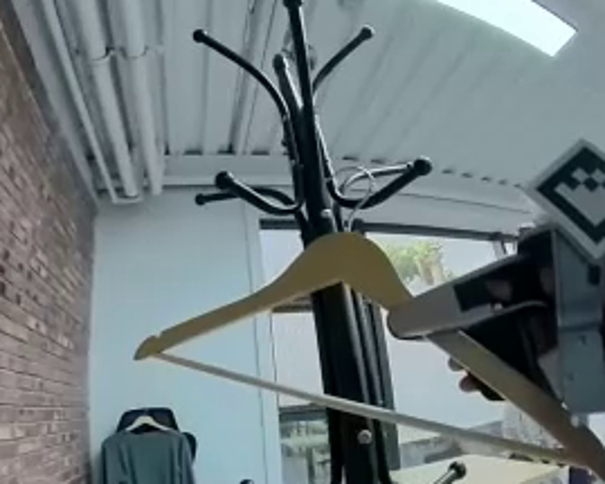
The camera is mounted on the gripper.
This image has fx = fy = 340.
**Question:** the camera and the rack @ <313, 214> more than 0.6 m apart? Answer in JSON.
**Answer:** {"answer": false}

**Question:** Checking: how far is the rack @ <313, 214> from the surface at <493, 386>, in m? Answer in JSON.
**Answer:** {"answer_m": 0.27}

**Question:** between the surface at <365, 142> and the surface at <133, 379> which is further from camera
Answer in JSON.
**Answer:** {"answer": "surface at <365, 142>"}

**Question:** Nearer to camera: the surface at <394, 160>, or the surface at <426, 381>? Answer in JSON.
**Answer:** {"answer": "surface at <426, 381>"}

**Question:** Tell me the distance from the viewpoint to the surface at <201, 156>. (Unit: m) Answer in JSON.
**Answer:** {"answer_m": 2.51}

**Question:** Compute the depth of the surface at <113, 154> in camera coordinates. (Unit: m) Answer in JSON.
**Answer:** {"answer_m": 1.87}

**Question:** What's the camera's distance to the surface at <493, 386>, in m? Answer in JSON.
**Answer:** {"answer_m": 0.22}

